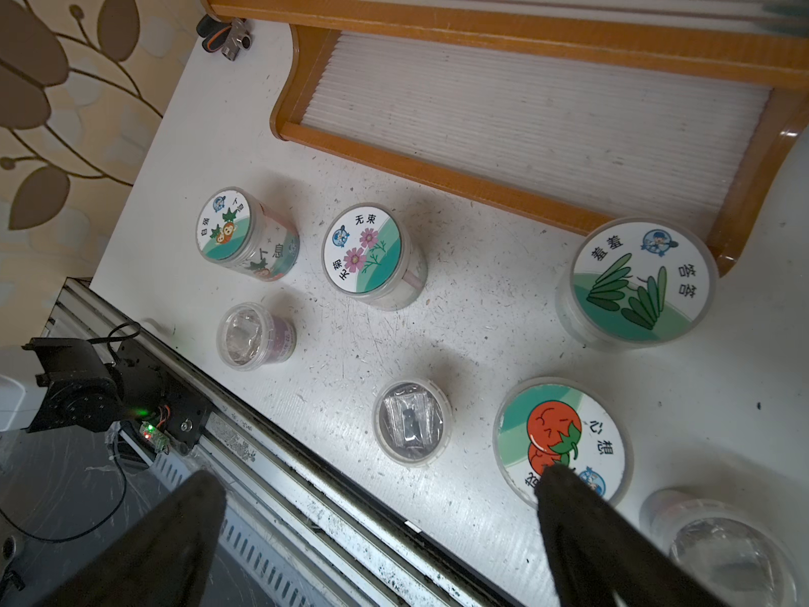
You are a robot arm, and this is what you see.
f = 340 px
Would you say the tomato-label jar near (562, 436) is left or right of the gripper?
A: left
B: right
B: right
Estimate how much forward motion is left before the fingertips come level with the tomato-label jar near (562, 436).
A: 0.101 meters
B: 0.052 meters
A: 0.101 meters
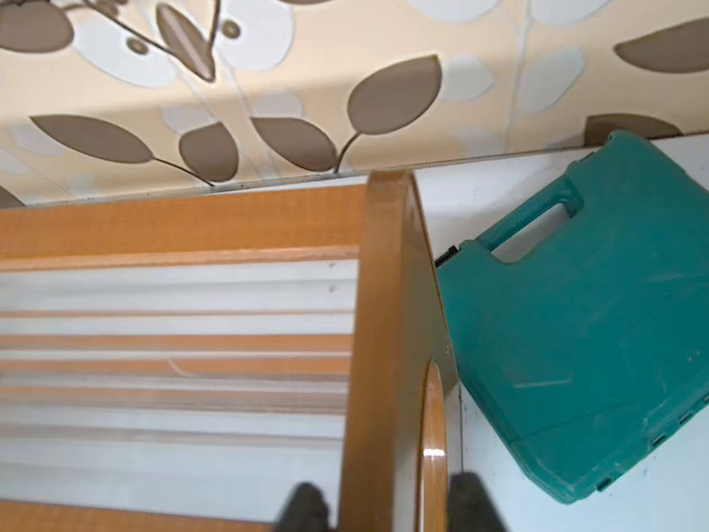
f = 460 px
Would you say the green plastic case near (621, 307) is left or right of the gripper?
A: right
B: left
A: right
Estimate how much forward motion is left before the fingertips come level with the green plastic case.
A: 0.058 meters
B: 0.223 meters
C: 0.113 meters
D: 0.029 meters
B: 0.223 meters
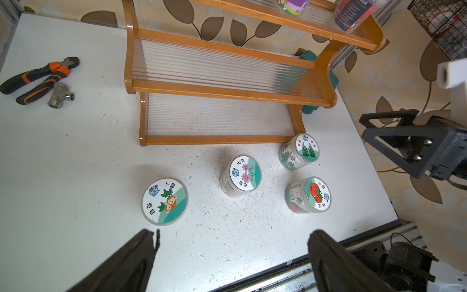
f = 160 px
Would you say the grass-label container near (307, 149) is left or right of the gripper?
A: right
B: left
A: right
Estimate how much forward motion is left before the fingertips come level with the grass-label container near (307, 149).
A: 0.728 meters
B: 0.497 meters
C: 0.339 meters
C: 0.339 meters
